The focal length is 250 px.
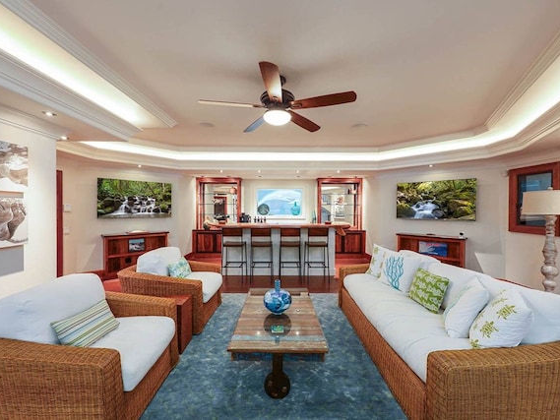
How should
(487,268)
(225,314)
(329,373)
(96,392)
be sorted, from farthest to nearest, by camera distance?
(487,268)
(225,314)
(329,373)
(96,392)

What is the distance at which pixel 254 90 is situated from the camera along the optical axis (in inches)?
111

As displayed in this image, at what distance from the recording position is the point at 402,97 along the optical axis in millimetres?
2991

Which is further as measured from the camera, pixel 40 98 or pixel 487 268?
pixel 487 268

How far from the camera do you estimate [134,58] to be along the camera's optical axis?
88.0 inches

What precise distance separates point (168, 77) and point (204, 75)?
0.37m

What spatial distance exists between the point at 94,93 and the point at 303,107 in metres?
2.35

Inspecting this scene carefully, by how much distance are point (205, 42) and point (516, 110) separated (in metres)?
3.66

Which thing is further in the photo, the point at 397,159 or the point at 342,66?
the point at 397,159

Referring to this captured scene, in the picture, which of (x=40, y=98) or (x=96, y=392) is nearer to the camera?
(x=96, y=392)

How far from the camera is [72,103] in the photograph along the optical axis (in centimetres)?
244

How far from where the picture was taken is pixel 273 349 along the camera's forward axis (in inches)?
70.1

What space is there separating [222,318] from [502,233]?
16.3 feet

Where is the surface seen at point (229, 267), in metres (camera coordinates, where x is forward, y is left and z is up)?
(5.14, 1.03, -1.16)

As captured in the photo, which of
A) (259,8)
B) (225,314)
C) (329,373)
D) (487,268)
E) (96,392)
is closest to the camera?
(96,392)

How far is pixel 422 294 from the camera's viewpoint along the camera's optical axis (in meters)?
2.43

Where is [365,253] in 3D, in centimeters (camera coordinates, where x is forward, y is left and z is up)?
(693, -234, -119)

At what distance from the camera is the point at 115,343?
1708 mm

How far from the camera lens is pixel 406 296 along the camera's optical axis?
266cm

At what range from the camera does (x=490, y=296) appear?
189 cm

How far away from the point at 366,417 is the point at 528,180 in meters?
4.56

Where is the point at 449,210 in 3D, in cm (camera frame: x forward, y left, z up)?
(509, -339, -2)

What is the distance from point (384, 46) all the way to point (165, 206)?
5301mm
